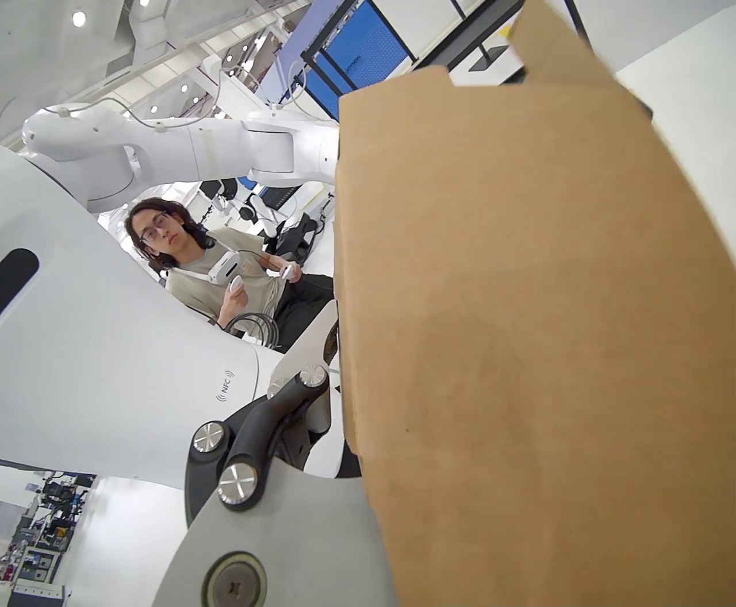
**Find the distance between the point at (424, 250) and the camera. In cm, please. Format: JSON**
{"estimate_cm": 7.2}

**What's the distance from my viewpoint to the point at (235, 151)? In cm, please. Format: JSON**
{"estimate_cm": 41.3}

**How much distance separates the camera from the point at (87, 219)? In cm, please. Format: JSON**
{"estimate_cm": 26.9}

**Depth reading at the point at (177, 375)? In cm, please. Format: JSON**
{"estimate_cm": 30.2}

